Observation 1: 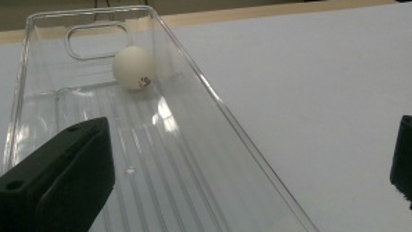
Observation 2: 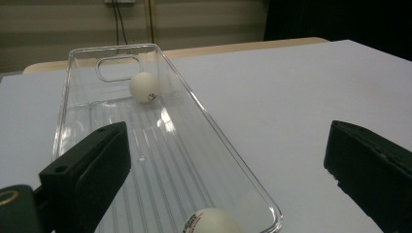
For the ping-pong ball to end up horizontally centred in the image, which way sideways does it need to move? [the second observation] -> right
